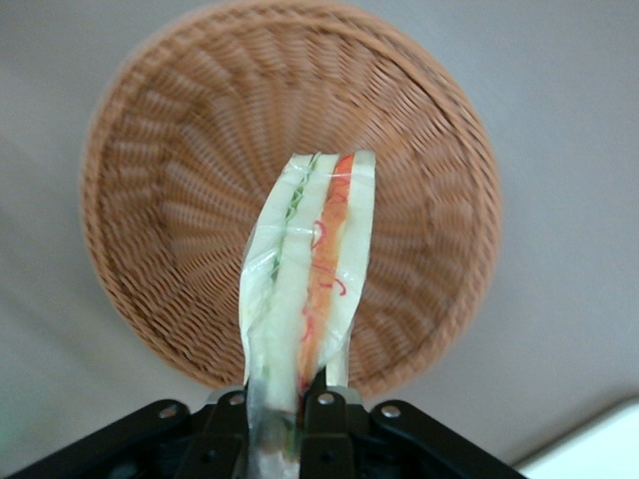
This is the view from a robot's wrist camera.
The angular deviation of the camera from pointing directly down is 18 deg.
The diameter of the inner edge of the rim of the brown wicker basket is 10.7 in.
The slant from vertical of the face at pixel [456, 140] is 29 deg.
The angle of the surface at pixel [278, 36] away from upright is 33 deg.
